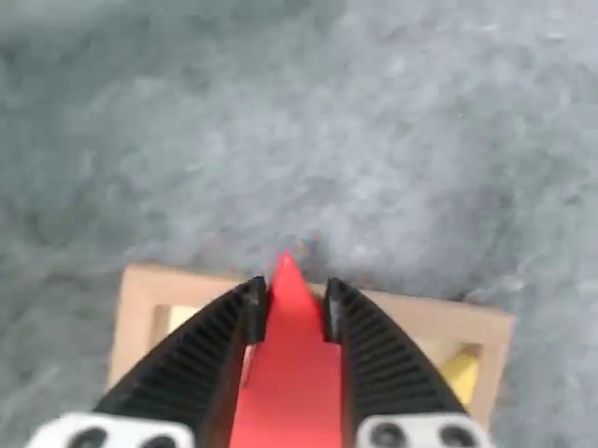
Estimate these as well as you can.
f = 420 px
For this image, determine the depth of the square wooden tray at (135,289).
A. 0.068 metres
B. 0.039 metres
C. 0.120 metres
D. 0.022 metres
C

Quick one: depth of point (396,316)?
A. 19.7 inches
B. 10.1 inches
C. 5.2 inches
C

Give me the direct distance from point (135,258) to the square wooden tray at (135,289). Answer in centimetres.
1.0 centimetres

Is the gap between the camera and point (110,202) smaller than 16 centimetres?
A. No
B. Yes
B

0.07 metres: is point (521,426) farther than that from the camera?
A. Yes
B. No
A

